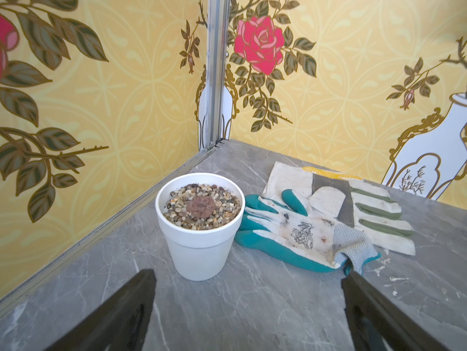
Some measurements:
Distance from the fingertips to the teal glove: 8.3 inches.
